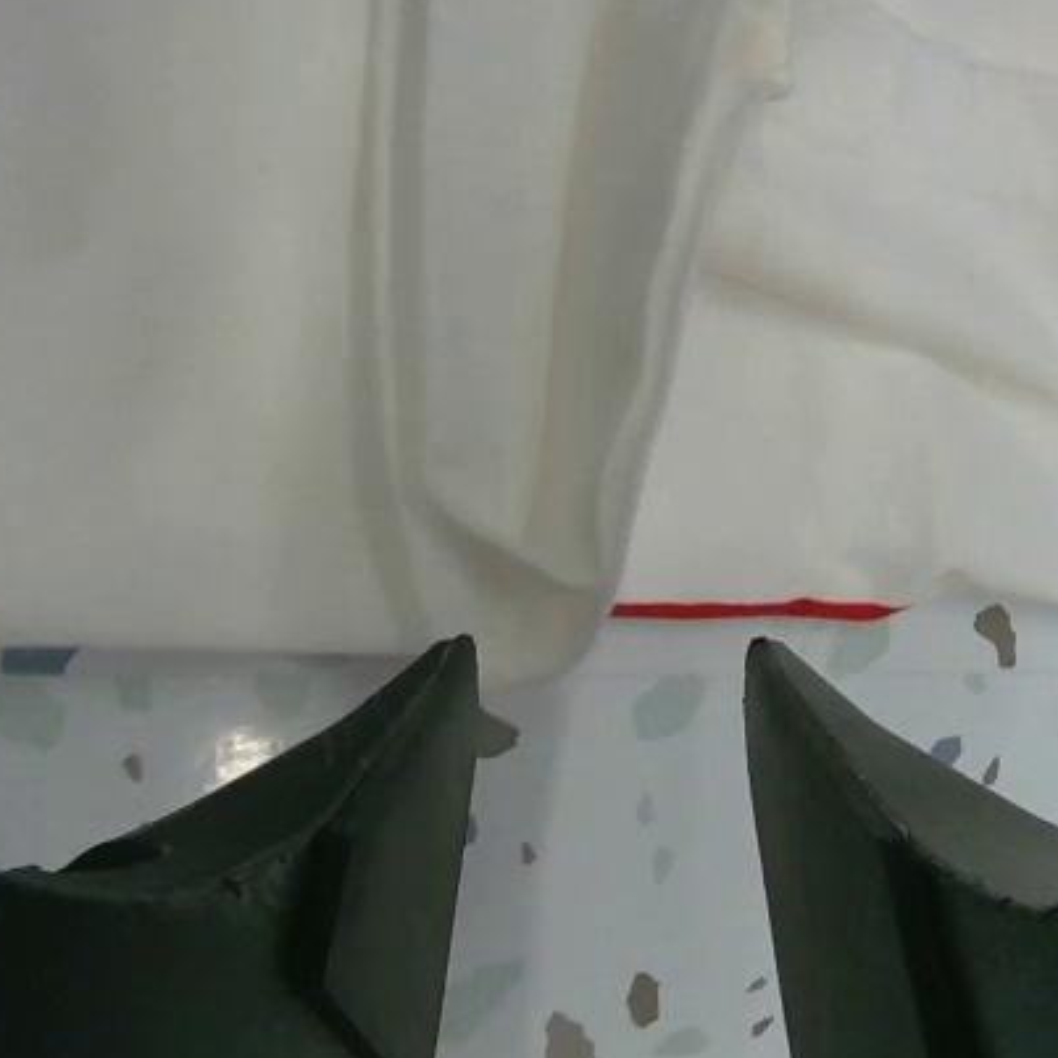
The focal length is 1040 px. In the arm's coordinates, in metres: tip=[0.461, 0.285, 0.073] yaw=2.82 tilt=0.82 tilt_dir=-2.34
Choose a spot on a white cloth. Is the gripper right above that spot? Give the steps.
White cloth: at (1043, 314)
Going straight down, the gripper lands at: (482, 591)
Error right in the picture ≈ 0.140 m
Error up in the picture ≈ 0.056 m
Picture right, in the arm's axes = (cos(yaw), sin(yaw)) = (cos(2.82), sin(2.82)) = (-0.949, 0.316)
Picture up, in the arm's axes = (-sin(yaw), cos(yaw)) = (-0.316, -0.949)
Move = error right × picture right + error up × picture up = 0.140 × (-0.949, 0.316) + 0.056 × (-0.316, -0.949) = (-0.151, -0.009) m
Goal = tip + move = (0.461, 0.285) + (-0.151, -0.009) = (0.310, 0.276) m
Distance to move = √((-0.151)² + (-0.009)²) = 0.151 m
Lined up (within 0.02 m)? 0.151 ≥ 0.02, so no
